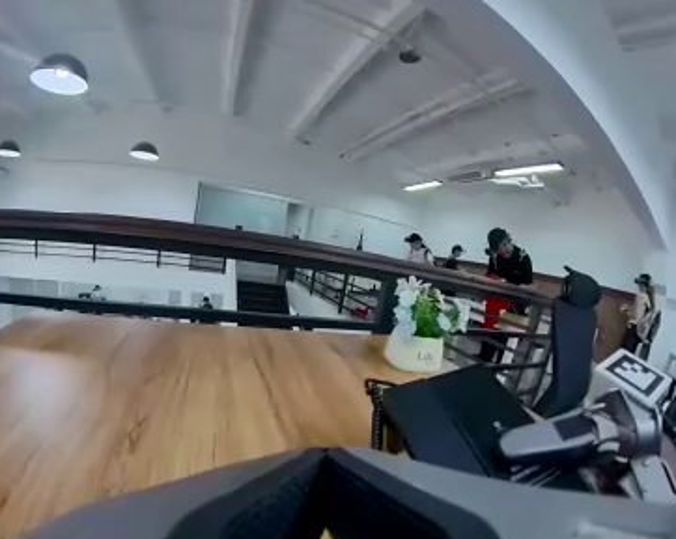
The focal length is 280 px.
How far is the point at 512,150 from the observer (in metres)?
3.846

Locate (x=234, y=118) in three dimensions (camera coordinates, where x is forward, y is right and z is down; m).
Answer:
(5.096, -1.970, -3.034)

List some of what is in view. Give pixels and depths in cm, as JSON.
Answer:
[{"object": "phone", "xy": [456, 414], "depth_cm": 22.0}]

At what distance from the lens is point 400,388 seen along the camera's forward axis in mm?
247

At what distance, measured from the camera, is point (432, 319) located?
1.812 feet

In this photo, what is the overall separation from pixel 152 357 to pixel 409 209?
593.9cm

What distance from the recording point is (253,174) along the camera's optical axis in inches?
208.89

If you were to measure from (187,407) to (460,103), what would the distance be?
4.102 m

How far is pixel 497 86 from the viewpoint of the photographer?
2.736 meters

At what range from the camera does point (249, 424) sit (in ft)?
0.973

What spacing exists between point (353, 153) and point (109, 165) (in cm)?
463.3

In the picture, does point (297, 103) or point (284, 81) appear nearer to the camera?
point (284, 81)

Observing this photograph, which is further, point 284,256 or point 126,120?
point 126,120

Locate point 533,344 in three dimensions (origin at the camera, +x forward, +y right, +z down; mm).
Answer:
(1597, 1257, 444)

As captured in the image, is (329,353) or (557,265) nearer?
(329,353)

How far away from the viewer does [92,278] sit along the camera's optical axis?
12.589ft

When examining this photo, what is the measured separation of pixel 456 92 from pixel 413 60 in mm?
1354

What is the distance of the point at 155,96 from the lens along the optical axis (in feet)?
13.365
